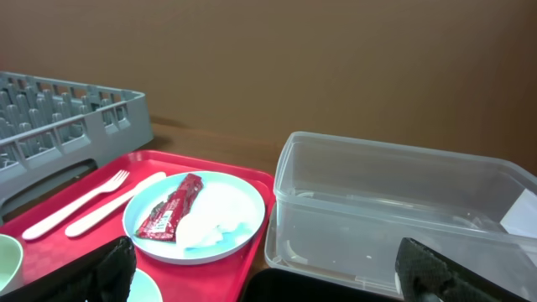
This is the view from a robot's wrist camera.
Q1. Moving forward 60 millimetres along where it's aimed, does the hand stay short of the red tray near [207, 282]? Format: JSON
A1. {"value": true}

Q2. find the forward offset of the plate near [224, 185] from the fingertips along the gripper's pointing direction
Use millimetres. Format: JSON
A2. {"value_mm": 301}

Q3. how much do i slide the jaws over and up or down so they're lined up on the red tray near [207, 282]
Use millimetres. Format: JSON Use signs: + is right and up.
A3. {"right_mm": -62, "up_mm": -175}

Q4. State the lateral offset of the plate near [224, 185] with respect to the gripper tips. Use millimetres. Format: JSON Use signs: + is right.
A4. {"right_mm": -68}

